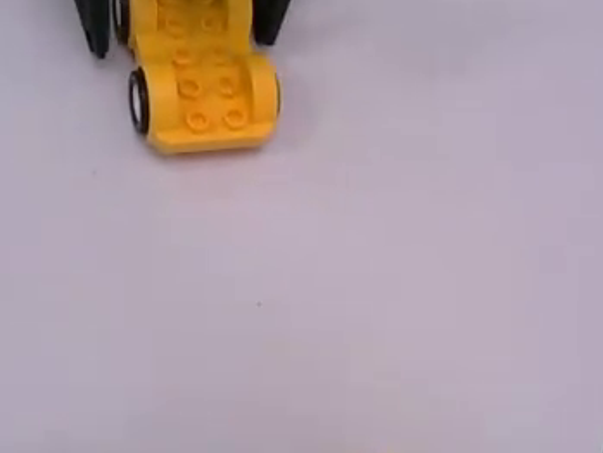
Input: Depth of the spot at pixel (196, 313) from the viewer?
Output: 26.6 centimeters
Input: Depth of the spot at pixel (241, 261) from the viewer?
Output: 28.1 centimeters
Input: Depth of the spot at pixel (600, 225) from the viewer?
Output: 35.1 centimeters
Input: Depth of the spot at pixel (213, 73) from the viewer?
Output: 28.8 centimeters
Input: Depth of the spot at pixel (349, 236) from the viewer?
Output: 30.2 centimeters
